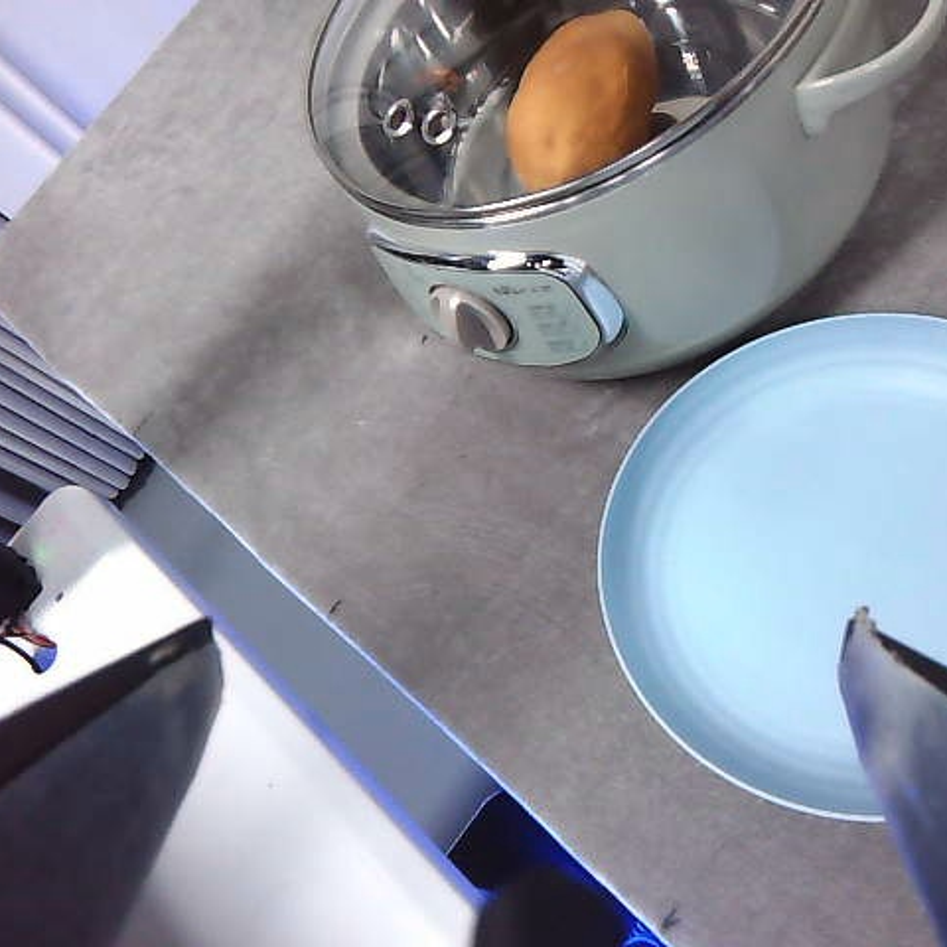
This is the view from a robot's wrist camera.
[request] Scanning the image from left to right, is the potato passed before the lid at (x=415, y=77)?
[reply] no
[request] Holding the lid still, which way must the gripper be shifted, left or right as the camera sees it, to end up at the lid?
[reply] left
